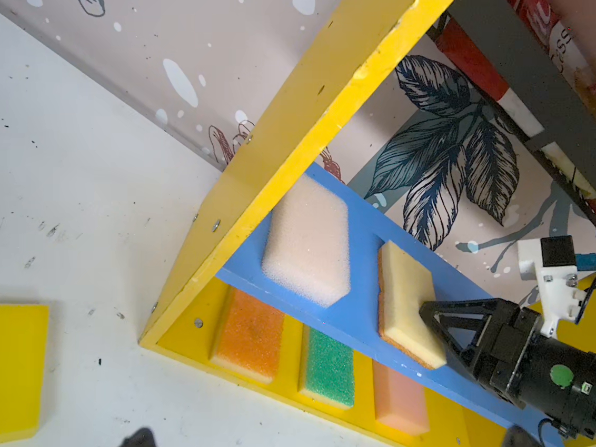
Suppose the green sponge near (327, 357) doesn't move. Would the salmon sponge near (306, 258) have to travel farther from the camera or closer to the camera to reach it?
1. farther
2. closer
1
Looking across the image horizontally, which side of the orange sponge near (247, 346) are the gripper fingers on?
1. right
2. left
1
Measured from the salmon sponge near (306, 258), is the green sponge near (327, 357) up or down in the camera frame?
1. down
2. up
1
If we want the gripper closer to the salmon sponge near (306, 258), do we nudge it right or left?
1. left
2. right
1
